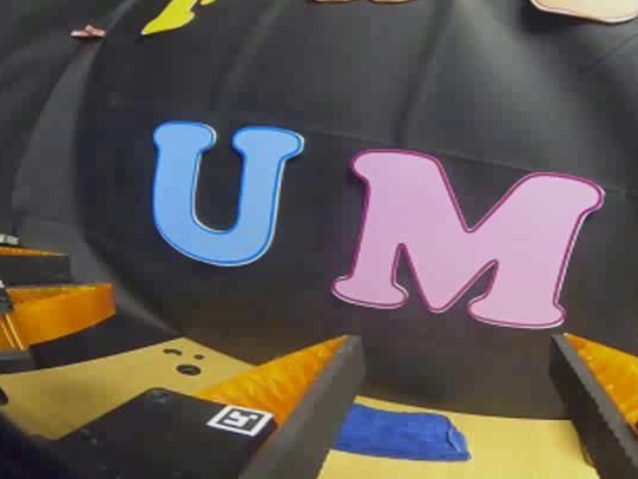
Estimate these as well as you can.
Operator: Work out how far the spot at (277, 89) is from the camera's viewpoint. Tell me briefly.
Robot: The z-distance from the camera to the spot at (277, 89) is 57.6 cm.
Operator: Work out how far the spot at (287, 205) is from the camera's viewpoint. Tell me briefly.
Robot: The z-distance from the camera to the spot at (287, 205) is 60.3 cm.
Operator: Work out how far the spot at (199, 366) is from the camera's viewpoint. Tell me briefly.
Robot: The z-distance from the camera to the spot at (199, 366) is 82.6 cm.
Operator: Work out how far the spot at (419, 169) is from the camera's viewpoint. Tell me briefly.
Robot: The z-distance from the camera to the spot at (419, 169) is 49.9 cm.
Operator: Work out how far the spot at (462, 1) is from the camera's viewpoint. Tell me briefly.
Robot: The z-distance from the camera to the spot at (462, 1) is 42.8 cm.
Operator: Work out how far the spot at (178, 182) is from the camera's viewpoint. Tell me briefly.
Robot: The z-distance from the camera to the spot at (178, 182) is 67.9 cm.
